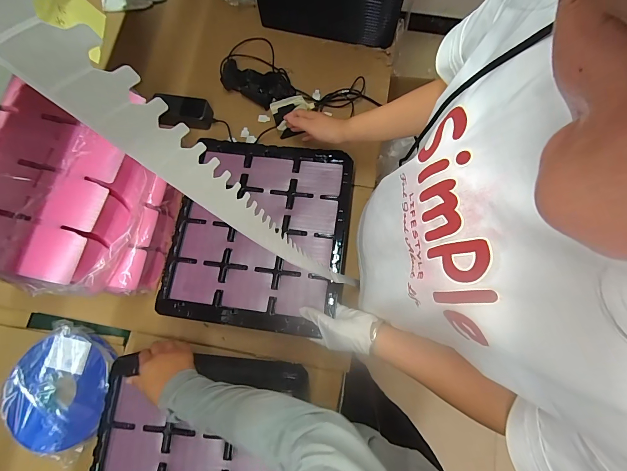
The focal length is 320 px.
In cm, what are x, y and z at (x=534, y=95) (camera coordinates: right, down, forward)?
(15.3, -9.6, 22.0)

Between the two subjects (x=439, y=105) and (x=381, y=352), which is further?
(x=381, y=352)

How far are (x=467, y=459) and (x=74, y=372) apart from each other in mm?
1437

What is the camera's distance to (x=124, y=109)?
5.40 inches

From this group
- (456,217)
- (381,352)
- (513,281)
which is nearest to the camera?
(513,281)

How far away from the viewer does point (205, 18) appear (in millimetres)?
856

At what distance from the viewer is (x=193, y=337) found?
651 mm

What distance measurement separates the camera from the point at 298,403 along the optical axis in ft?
1.304

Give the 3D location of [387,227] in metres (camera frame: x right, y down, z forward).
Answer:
(0.101, -0.010, 0.435)

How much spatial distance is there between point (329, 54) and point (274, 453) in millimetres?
831

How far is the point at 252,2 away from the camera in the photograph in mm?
803

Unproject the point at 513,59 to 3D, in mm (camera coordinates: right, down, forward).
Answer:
(149, -131, 238)

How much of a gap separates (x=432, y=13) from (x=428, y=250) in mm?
1583

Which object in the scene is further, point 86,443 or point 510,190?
point 86,443

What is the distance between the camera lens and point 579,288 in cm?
19.7

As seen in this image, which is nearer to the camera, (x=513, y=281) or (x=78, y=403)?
(x=513, y=281)

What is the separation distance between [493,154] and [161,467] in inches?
25.42

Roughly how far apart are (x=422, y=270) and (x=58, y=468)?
77.2 cm

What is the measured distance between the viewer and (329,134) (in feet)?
1.930

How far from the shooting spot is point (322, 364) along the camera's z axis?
2.122 ft

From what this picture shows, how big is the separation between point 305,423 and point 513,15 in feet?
1.427

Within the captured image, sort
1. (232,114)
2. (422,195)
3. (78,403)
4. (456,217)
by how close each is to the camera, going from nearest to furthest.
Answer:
(456,217), (422,195), (78,403), (232,114)

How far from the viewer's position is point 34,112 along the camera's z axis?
50.4cm
